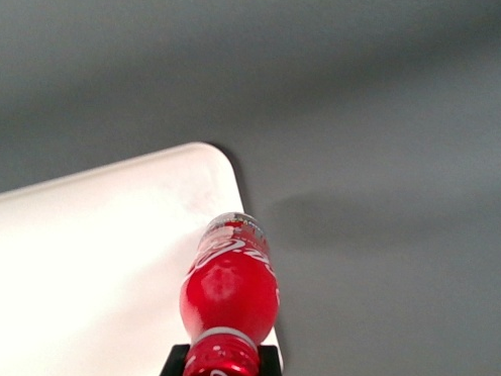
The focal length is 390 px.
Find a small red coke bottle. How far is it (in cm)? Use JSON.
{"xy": [227, 289], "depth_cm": 17.1}
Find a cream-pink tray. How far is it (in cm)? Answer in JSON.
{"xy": [47, 294], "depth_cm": 40.5}
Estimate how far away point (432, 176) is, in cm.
36.2
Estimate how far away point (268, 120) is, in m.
0.358
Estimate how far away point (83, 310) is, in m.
0.408
